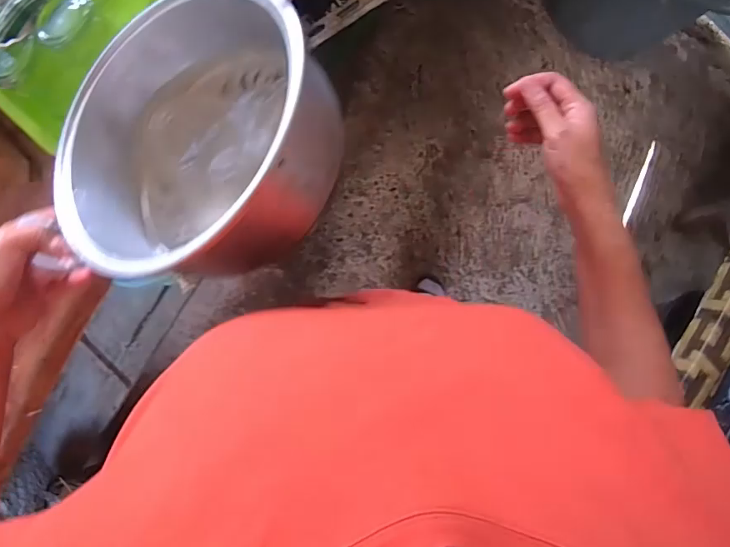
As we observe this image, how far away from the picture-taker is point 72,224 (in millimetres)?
347

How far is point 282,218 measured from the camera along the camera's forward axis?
1.102ft

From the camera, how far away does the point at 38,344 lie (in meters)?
0.562

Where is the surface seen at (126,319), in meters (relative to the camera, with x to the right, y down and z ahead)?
(-0.596, 0.121, 1.190)

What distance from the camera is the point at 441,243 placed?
4.550 feet

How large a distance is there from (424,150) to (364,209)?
0.235 metres

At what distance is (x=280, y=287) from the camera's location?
4.613ft

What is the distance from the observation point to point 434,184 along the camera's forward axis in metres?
1.391

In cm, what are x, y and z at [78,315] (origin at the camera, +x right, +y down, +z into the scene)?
(-36.5, 5.8, 58.6)

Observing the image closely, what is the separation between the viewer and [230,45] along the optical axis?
1.438 feet

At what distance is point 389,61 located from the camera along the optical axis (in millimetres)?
1388

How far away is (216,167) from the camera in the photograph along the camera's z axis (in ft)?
1.394

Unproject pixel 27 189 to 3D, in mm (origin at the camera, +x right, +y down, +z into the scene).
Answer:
(-427, -104, 544)

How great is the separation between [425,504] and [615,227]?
27.8cm
